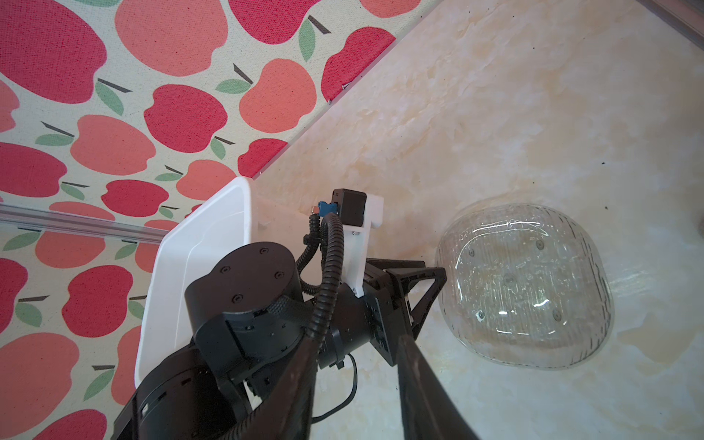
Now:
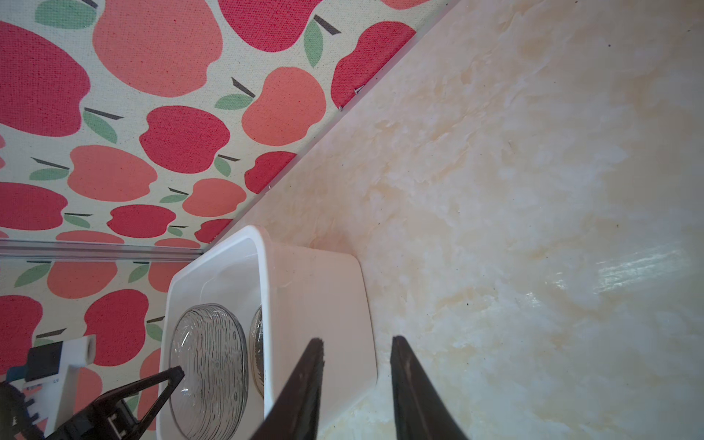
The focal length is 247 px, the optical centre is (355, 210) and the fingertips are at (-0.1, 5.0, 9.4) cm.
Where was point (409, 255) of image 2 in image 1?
[378, 220]
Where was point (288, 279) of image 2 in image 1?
[268, 220]
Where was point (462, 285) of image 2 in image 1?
[418, 241]
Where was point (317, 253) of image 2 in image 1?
[297, 213]
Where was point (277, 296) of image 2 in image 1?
[258, 230]
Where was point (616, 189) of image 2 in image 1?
[534, 154]
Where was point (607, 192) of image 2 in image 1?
[528, 158]
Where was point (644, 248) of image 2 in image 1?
[550, 198]
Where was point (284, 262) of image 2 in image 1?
[267, 210]
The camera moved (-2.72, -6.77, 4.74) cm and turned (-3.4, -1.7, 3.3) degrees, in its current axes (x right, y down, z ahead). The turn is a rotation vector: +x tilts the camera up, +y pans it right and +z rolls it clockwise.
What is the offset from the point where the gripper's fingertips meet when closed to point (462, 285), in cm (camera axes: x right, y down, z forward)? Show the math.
Match in image 1: (418, 241)
Lens distortion: small
Without the rotation = (418, 241) rotated by (3.4, 1.7, -3.3) degrees = (427, 223)
Shift in y = 223 - 285 = -62 px
Pixels from centre = 223 - 210 = 13 px
Depth = (focal length · move down - pixels from centre · move ahead) / shift = (247 · (-6.77) - 13 · 4.74) / (-62) = (-1672.19 - 61.62) / (-62) = -1733.81 / (-62) = 28.0 cm
Right of the camera ≈ 12.1 cm
Down from the camera ≈ 8.1 cm
From the fingertips = (right, down, depth) - fingertips = (12.1, 8.1, 28.0) - (-0.1, 5.0, 9.4) = (12.2, 3.1, 18.6) cm
Is that point where the fingertips would close? no
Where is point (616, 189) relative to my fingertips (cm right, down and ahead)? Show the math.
Match in image 1: (534, 154)
Lens distortion: small
Without the rotation = (534, 154) rotated by (3.4, 1.7, -3.3) degrees = (544, 126)
Shift in x = 544 - 616 = -72 px
Pixels from centre = 544 - 355 = 189 px
Depth = (focal length · move right - pixels from centre · move ahead) / shift = (247 · (-2.72) - 189 · 4.74) / (-72) = (-671.84 - 895.86) / (-72) = -1567.7 / (-72) = 21.8 cm
Right of the camera ≈ 23.2 cm
Down from the camera ≈ -1.7 cm
From the fingertips = (right, down, depth) - fingertips = (23.2, -1.7, 21.8) - (-0.1, 5.0, 9.4) = (23.3, -6.7, 12.4) cm
Is that point where the fingertips would close? no
